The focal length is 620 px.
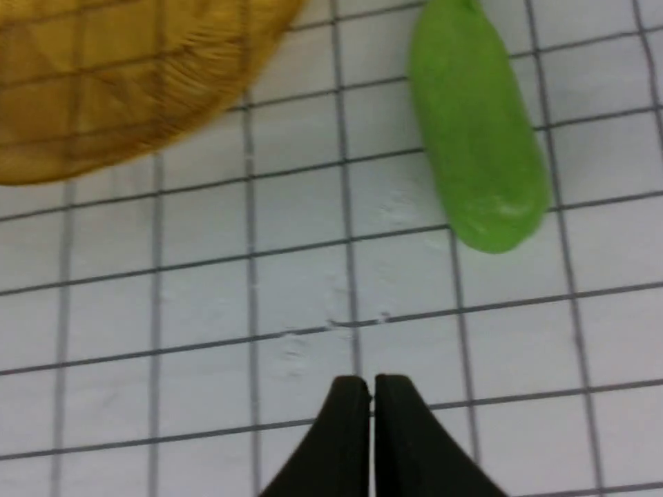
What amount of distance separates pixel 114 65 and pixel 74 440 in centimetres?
20.0

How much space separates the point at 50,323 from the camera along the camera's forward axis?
12.57 inches

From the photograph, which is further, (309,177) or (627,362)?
(309,177)

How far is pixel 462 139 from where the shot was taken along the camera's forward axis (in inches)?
10.23

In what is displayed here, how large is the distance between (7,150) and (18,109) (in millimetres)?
28

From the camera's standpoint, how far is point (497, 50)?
26.9cm

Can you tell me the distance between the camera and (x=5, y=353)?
319mm

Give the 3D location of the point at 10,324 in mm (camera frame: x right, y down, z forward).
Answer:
(-162, 39, 323)

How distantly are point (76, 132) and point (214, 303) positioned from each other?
126mm

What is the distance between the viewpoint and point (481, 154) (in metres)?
0.256

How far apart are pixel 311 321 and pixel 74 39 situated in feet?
0.709

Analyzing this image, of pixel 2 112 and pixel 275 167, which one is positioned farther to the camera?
pixel 2 112

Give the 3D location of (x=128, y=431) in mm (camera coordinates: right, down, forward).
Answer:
(-96, 86, 297)

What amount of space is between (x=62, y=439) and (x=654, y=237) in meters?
0.288

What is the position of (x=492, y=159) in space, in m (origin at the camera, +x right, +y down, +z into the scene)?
(0.066, -0.036, 0.255)

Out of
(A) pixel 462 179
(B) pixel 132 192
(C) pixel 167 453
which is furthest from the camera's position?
(B) pixel 132 192

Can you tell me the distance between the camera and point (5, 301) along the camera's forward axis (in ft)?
1.073

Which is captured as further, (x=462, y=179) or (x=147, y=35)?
(x=147, y=35)

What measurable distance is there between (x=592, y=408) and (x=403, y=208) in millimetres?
121

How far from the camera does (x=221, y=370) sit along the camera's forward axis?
29.7cm

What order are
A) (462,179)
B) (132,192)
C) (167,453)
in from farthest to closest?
(132,192) > (167,453) > (462,179)

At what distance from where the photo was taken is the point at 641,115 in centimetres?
29.0

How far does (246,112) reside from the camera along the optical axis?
33.0 cm
